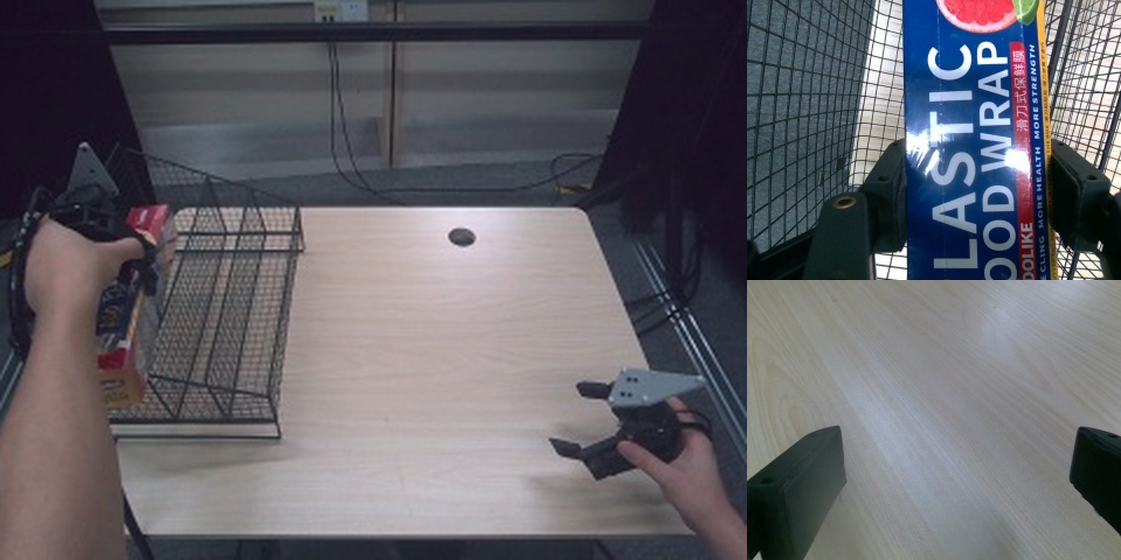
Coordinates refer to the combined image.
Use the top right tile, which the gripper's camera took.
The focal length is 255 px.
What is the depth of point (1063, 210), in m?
0.078
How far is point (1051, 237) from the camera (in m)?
0.083
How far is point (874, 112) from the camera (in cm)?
29.3
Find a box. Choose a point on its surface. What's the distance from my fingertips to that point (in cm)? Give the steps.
Where the fingertips would meet: pixel (973, 156), depth ≈ 11.4 cm
Box: pixel (975, 117), depth ≈ 8.2 cm
Forward = object depth - fingertip depth = 8.2 - 11.4 = -3.2 cm
Right of the fingertips ≈ -0.2 cm
Down from the fingertips ≈ -1.5 cm
Distance = √(forward² + right² + down²) = √((-3.2)² + (-0.2)² + (-1.5)²) = 3.5 cm
